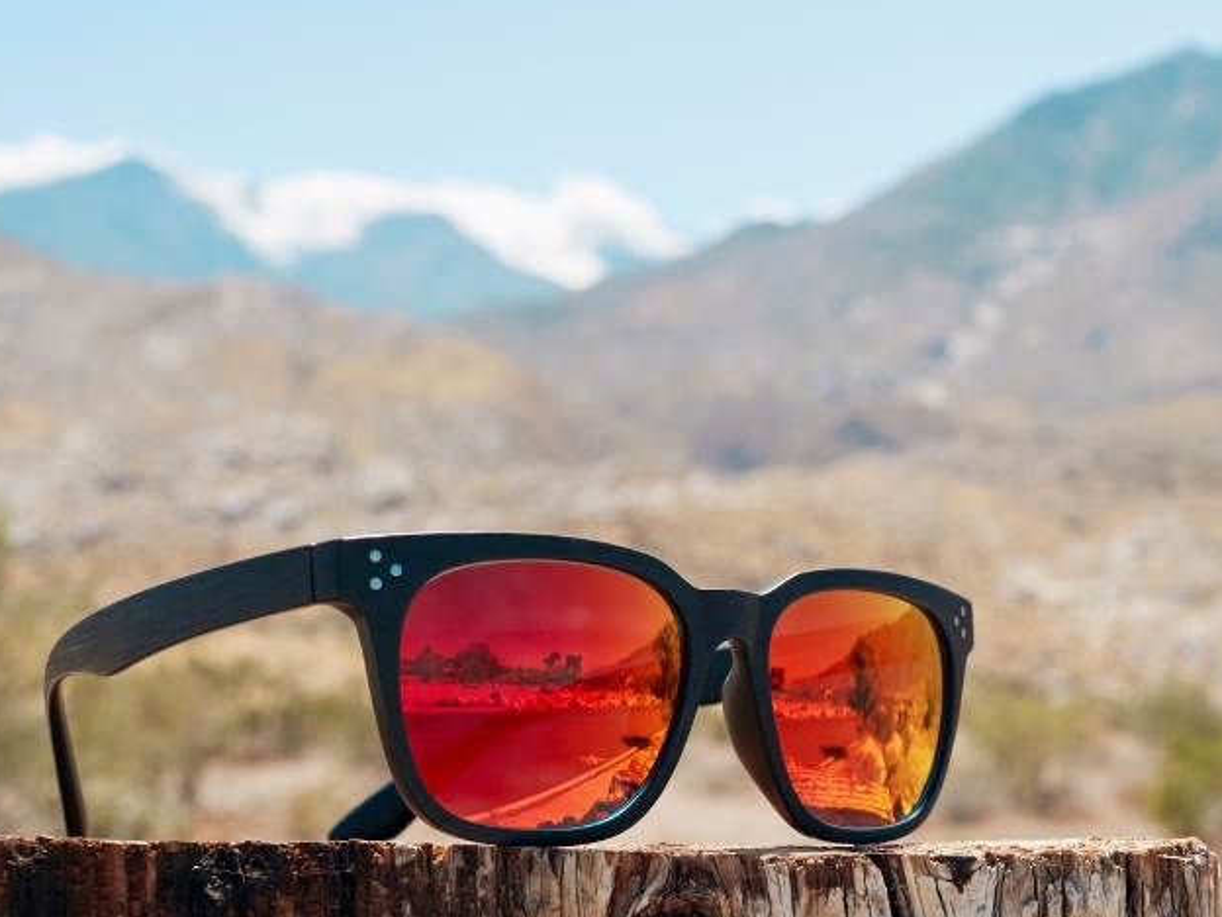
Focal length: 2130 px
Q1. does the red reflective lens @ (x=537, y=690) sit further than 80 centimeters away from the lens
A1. no

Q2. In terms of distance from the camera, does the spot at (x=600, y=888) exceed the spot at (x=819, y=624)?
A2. no

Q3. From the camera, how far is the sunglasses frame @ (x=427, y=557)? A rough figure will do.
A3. 35 centimeters

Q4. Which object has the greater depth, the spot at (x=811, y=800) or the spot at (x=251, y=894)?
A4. the spot at (x=811, y=800)

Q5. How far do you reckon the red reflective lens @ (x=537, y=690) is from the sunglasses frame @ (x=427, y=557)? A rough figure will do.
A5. 3 centimeters

